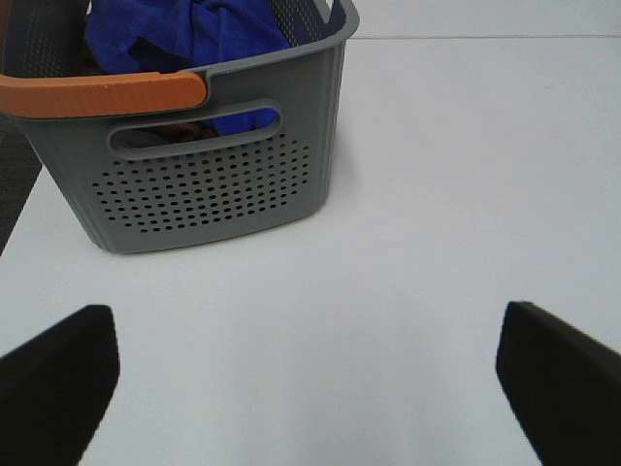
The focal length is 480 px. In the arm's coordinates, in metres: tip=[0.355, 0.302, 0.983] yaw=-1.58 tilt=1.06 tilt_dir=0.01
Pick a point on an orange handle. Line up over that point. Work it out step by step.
Orange handle: pixel (98, 92)
Where the gripper would land: below the image
Error right in the image ≈ -0.128 m
Error up in the image ≈ 0.188 m
Image right, in the arm's axes = (cos(yaw), sin(yaw)) = (cos(-1.58), sin(-1.58)) = (-0.009, -1.000)
Image up, in the arm's axes = (-sin(yaw), cos(yaw)) = (1.000, -0.009)
Move = error right × image right + error up × image up = -0.128 × (-0.009, -1.000) + 0.188 × (1.000, -0.009) = (0.189, 0.126) m
Target = tip + move = (0.355, 0.302) + (0.189, 0.126) = (0.544, 0.428) m
Length of the move = √(0.189² + 0.126²) = 0.227 m
Lined up to begin with (within 0.02 m)? 0.227 ≥ 0.02, so no
